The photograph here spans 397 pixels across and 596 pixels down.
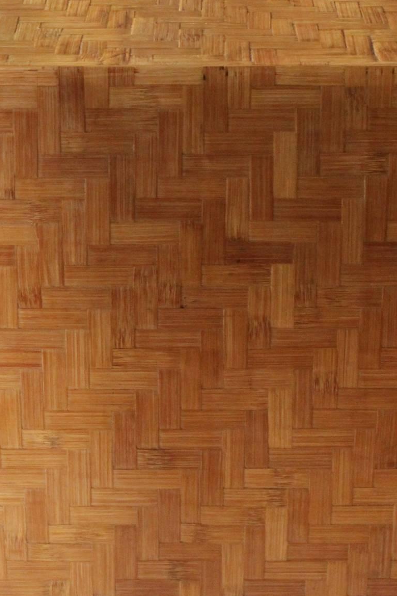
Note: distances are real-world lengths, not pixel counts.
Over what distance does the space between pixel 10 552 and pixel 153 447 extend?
0.59ft

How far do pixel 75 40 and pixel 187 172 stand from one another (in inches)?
6.0

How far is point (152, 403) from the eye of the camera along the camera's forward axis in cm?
132

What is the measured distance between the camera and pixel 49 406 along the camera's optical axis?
132cm

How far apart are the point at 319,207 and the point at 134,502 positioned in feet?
1.13

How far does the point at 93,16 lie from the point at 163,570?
540 mm

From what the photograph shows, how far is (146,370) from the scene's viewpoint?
131 cm

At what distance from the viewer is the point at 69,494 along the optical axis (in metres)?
1.35

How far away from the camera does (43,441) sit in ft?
4.36

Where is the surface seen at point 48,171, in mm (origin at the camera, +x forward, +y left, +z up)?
(1225, 131, 111)

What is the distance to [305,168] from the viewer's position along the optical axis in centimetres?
123

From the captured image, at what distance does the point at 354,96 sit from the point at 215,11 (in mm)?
189

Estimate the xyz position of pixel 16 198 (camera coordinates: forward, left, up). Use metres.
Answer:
(1.23, 0.16, 0.09)

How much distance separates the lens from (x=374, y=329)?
4.24 ft

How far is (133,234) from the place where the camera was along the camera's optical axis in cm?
125

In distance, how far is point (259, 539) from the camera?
138cm

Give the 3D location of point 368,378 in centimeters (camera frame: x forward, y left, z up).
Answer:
(131, -16, -7)

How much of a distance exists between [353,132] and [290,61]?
0.27 ft
